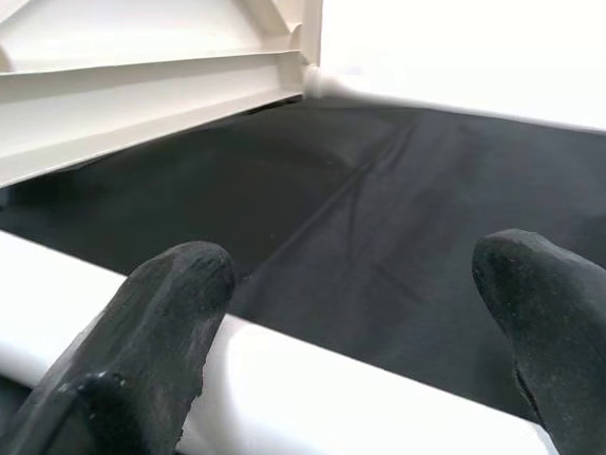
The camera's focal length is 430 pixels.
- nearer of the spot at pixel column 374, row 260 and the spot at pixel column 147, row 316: the spot at pixel column 147, row 316
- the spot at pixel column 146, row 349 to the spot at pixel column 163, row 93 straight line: 33.1 cm
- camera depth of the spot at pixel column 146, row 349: 6.5 cm
